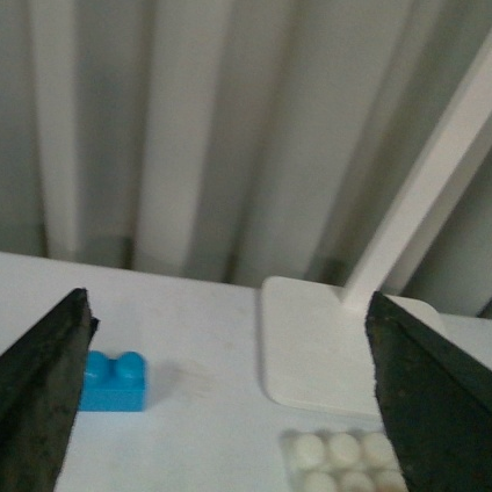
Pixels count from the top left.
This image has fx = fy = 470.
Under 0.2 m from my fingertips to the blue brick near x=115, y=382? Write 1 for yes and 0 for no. 0
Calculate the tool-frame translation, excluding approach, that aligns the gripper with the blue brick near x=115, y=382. left: 0.065 m and down: 0.260 m
